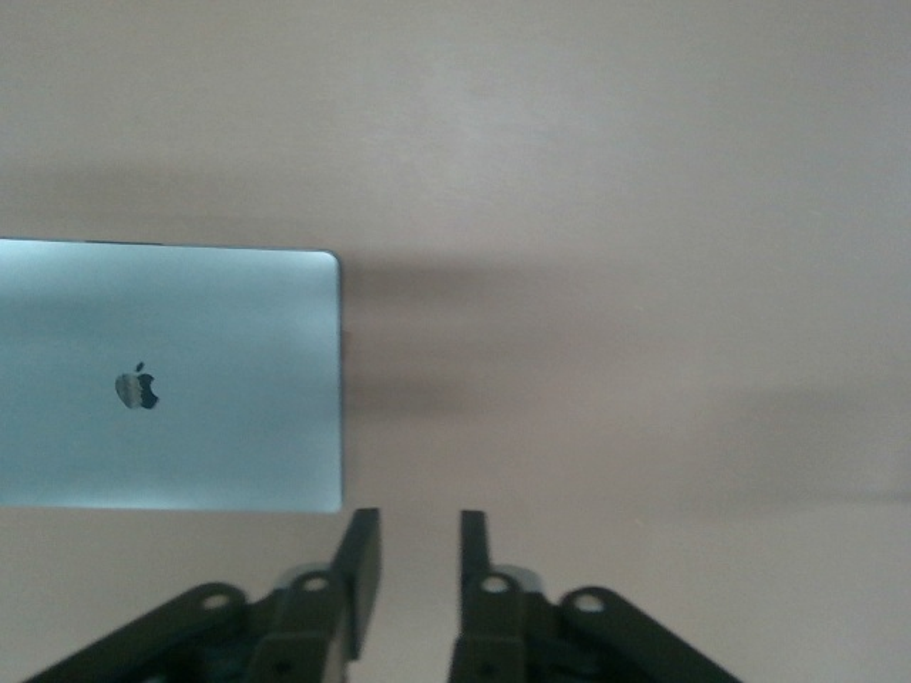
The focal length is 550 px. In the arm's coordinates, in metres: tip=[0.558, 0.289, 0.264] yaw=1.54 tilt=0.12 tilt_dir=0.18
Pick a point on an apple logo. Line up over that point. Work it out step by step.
Apple logo: pixel (134, 387)
Going straight down, the gripper lands at: (431, 339)
Error right in the image ≈ -0.225 m
Error up in the image ≈ -0.030 m
Image right, in the arm's axes = (cos(yaw), sin(yaw)) = (cos(1.54), sin(1.54)) = (0.031, 1.000)
Image up, in the arm's axes = (-sin(yaw), cos(yaw)) = (-1.000, 0.031)
Move = error right × image right + error up × image up = -0.225 × (0.031, 1.000) + (-0.030) × (-1.000, 0.031) = (0.023, -0.226) m
Target = tip + move = (0.558, 0.289) + (0.023, -0.226) = (0.581, 0.063) m
Distance to move = √(0.023² + (-0.226)²) = 0.227 m
Lined up before the move (within 0.02 m)? 0.227 ≥ 0.02, so no
